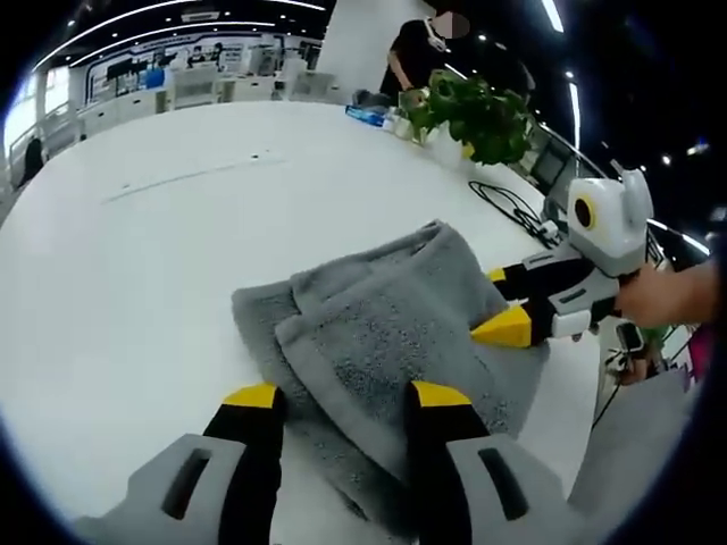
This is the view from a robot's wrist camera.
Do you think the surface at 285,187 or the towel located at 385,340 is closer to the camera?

In this photo, of the surface at 285,187 and the towel located at 385,340, the one closer to the camera is the towel located at 385,340.

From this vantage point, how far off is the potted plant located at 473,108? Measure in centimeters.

The photo places the potted plant located at 473,108 at a depth of 42.8 cm.

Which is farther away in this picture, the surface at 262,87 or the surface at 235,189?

In this photo, of the surface at 262,87 and the surface at 235,189, the more distant one is the surface at 262,87.

